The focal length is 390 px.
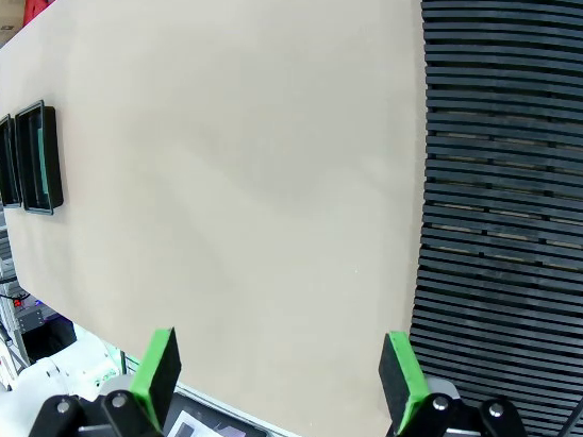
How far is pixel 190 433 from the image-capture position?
2.130 feet

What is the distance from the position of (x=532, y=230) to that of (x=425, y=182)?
8.3 centimetres

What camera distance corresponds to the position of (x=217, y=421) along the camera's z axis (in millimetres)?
656

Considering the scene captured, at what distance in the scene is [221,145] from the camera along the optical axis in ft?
1.184

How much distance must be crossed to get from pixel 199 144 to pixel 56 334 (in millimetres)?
2510

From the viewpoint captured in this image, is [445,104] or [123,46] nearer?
[445,104]

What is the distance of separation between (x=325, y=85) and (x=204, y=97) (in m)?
0.131

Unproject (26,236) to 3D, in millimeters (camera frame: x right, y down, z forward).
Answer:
(-581, 35, 692)

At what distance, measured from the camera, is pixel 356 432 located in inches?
13.82

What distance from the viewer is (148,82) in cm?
39.7

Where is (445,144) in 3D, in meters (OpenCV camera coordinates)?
(0.103, -0.050, 0.239)

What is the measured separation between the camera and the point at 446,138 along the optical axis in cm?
23.8

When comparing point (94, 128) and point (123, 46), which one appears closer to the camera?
point (123, 46)

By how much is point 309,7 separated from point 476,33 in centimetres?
14.1

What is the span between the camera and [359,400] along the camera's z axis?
1.123 feet

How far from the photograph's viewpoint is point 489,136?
0.223 m

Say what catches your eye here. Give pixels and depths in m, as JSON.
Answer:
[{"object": "long black ribbed rack", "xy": [514, 203], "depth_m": 0.222}, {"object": "trays", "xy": [28, 158], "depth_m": 0.587}]

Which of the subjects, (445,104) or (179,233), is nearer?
(445,104)
